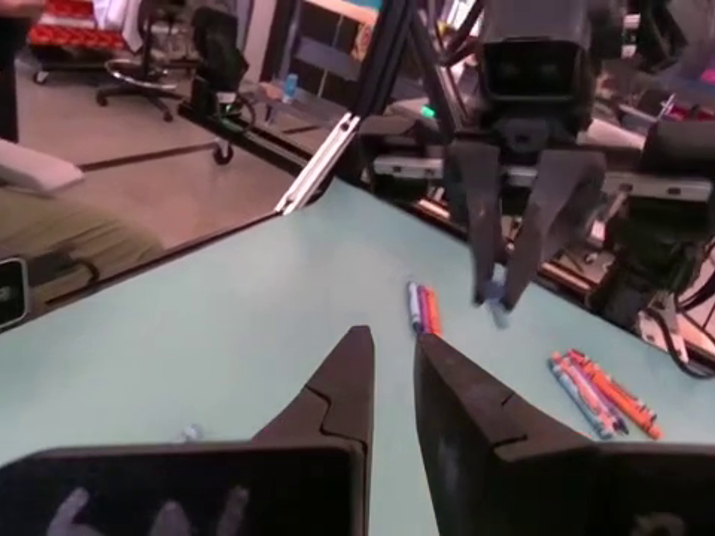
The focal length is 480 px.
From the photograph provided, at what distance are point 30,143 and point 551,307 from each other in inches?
98.00

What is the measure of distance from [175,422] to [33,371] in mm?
86

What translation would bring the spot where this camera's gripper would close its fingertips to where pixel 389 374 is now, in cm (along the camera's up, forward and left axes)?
(-6.2, 25.8, -1.4)

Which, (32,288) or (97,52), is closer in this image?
(32,288)

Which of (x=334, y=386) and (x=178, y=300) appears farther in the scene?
(x=178, y=300)

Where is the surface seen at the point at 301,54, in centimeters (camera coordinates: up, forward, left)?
(144.0, 324.8, 37.7)

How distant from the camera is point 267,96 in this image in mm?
3107

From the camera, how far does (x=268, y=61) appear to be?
10.806ft

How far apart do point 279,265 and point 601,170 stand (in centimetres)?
29.5

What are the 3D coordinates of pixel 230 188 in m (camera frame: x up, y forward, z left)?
(0.411, 2.488, 0.657)

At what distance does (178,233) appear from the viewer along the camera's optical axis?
2.00 meters

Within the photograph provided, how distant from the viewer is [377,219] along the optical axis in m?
0.59

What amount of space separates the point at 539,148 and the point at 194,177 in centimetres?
243.8

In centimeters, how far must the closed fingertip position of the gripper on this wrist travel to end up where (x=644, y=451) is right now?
7.3

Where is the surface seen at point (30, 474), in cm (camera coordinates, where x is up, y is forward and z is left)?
(-1.5, 3.5, 2.4)

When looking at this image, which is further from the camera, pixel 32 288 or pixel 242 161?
pixel 242 161

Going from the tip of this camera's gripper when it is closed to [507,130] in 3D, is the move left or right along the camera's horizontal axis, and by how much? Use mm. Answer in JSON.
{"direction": "right", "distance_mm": 68}

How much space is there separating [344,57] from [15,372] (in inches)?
129.66

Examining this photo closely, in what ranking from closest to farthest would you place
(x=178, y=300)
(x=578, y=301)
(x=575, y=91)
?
(x=575, y=91) < (x=178, y=300) < (x=578, y=301)

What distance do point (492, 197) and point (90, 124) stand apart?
287.8 centimetres

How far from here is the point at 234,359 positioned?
330 mm

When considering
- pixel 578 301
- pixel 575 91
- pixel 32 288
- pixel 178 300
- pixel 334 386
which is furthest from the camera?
pixel 578 301

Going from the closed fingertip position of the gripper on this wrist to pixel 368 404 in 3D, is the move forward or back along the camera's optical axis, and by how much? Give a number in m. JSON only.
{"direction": "back", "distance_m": 0.038}

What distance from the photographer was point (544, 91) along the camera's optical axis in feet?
0.78

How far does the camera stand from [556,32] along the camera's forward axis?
0.711ft

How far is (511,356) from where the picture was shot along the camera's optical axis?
0.44 metres

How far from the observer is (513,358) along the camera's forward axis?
17.25 inches
